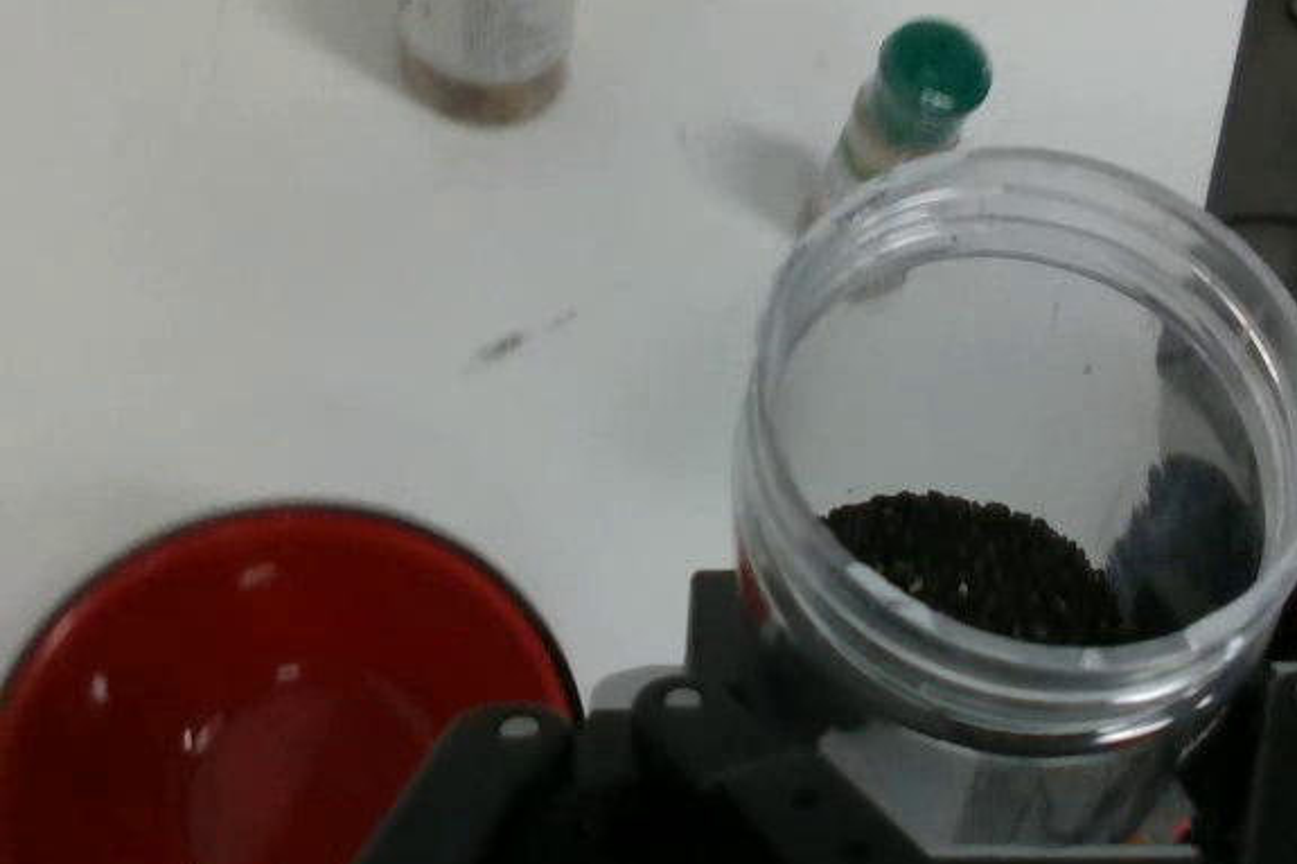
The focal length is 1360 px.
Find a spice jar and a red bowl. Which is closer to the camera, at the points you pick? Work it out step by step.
Spice jar: pixel (479, 28), depth: about 45.8 cm
Red bowl: pixel (251, 732), depth: about 41.5 cm
Comparison: 41.5 < 45.8
Closer to the camera: red bowl
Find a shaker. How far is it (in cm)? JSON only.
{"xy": [914, 95], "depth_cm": 42.9}
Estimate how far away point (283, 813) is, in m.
0.412
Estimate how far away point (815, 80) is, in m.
0.547
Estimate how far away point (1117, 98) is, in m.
0.571
